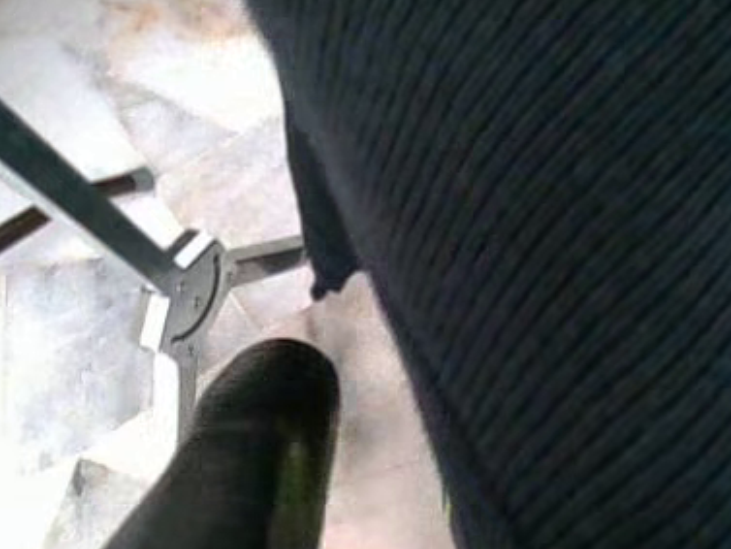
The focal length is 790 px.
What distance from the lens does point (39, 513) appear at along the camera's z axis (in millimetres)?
751

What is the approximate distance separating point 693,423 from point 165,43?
0.990 m

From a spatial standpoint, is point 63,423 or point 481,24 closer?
point 481,24

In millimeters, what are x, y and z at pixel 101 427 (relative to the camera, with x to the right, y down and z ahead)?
(-253, 150, 781)

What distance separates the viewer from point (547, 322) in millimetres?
55

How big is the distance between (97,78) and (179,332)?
1.820ft

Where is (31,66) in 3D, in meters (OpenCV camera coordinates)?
(-0.375, -0.233, 0.964)

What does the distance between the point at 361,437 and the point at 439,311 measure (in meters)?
0.709

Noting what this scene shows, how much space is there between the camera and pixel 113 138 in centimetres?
91.9

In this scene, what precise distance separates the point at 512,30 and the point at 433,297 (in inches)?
0.79

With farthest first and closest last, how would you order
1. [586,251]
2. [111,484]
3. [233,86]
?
[233,86] → [111,484] → [586,251]

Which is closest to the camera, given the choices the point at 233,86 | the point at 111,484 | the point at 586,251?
the point at 586,251

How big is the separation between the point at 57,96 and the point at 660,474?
98.8cm

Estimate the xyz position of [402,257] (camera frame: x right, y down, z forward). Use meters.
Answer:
(0.003, -0.001, 0.062)

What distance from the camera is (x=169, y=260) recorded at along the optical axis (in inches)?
18.88

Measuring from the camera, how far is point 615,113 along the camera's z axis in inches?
2.13

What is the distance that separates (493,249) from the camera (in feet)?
0.187

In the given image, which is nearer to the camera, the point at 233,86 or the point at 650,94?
the point at 650,94

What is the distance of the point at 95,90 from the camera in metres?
0.947

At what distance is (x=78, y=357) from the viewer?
31.99 inches

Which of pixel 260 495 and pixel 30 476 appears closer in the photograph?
pixel 260 495

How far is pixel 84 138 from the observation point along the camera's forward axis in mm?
921

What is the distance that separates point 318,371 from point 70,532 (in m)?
0.735
